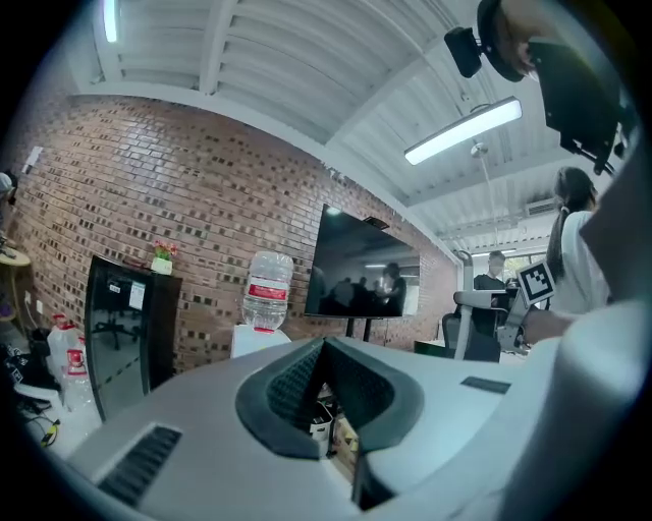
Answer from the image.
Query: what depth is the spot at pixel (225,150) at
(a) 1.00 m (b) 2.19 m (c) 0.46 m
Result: a
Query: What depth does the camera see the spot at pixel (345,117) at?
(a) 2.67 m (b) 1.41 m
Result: b
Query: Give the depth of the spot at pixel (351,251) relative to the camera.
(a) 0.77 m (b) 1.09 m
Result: b
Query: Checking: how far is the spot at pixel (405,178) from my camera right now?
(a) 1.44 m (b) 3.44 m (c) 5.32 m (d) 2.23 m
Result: d
